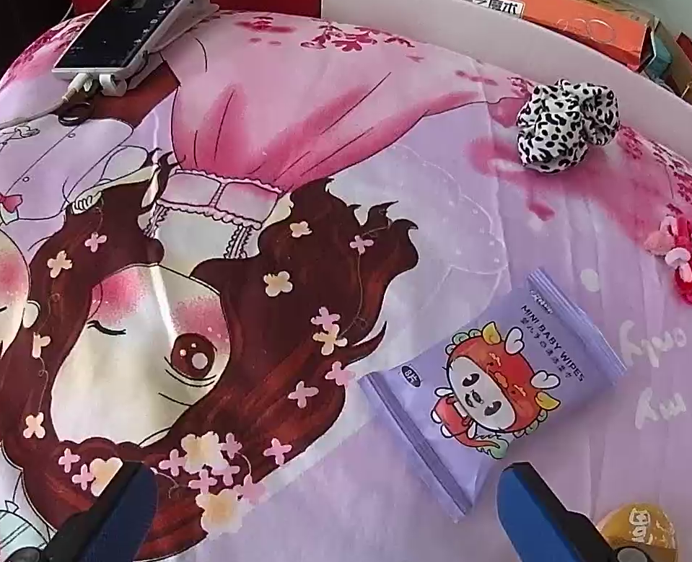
the spot at x=518, y=219 observed depth (cm): 23.0
the spot at x=517, y=506 observed depth (cm): 9.5
the spot at x=261, y=446 observed depth (cm): 15.7
